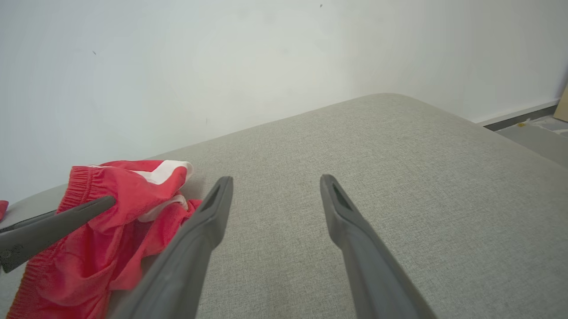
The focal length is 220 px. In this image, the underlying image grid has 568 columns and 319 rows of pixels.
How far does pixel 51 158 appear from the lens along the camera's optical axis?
62.1 cm

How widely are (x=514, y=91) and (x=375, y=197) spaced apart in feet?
2.94

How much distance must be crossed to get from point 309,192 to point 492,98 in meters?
0.86

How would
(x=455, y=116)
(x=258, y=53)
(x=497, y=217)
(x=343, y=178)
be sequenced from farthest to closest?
(x=258, y=53), (x=455, y=116), (x=343, y=178), (x=497, y=217)

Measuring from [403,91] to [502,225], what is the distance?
23.18 inches

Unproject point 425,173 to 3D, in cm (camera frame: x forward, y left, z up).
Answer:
(25.4, -16.7, 0.3)

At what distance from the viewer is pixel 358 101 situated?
0.50 metres

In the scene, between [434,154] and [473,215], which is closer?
[473,215]

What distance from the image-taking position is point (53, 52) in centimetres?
49.0

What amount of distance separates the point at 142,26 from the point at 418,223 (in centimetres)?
67.9

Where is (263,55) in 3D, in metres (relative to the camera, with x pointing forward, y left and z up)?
(0.564, 0.056, 0.316)

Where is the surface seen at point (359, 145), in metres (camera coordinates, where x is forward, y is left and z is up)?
(0.323, -0.111, 0.044)

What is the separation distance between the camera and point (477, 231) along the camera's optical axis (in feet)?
0.62

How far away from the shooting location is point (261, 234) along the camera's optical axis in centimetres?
23.5

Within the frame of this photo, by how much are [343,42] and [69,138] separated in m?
0.82

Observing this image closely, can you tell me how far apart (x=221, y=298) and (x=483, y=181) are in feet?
0.97

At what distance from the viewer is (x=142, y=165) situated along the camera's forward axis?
28.1 centimetres

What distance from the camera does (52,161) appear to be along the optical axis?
0.63 metres

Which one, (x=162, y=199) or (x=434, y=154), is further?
(x=434, y=154)

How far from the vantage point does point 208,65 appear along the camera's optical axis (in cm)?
55.9

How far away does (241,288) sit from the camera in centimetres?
19.8

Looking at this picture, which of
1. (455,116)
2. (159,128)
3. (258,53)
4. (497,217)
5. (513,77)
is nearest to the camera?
(497,217)

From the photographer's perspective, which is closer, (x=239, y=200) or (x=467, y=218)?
(x=467, y=218)
